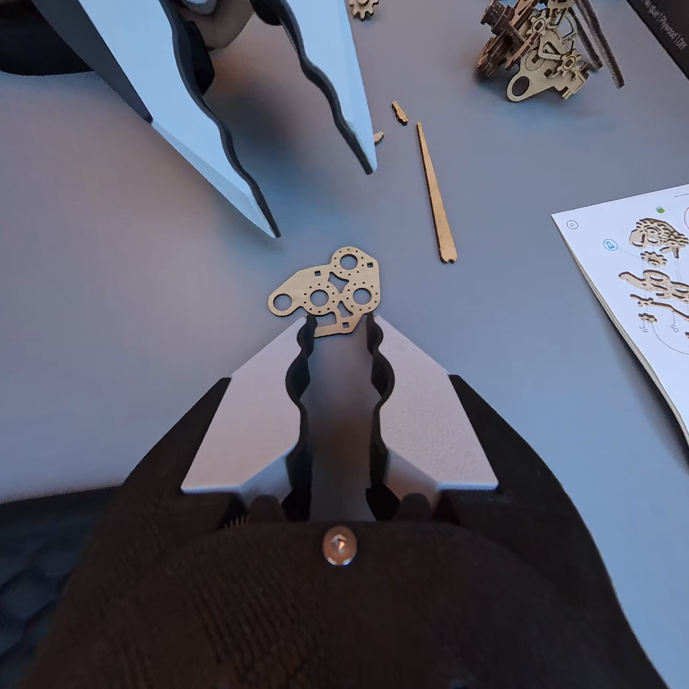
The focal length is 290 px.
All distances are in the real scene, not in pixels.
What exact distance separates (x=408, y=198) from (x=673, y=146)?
0.182 metres

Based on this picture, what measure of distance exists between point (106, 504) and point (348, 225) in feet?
0.581

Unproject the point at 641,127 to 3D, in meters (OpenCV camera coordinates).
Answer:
(0.200, -0.146, 0.195)

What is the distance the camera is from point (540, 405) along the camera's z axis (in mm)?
144

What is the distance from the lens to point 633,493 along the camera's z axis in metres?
0.133

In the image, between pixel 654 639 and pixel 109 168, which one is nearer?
pixel 654 639

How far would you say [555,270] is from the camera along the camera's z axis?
6.51 inches

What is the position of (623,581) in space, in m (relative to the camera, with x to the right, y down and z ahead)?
(0.119, 0.102, 0.124)

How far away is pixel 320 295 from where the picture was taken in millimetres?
161

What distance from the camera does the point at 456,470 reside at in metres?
0.067

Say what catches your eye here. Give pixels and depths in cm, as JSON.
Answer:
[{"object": "flat wooden plate", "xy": [328, 294], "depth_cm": 15.9}, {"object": "stick", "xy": [436, 201], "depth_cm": 17.4}, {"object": "grey table", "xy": [112, 335], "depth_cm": 15.3}]

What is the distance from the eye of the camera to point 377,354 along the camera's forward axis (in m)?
0.105

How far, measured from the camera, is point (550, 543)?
0.054m

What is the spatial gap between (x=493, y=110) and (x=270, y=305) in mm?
204

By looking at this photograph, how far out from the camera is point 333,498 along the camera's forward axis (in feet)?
0.435

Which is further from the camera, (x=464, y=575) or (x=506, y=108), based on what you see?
(x=506, y=108)

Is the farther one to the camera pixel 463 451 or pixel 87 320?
pixel 87 320

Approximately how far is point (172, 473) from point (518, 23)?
0.282 metres
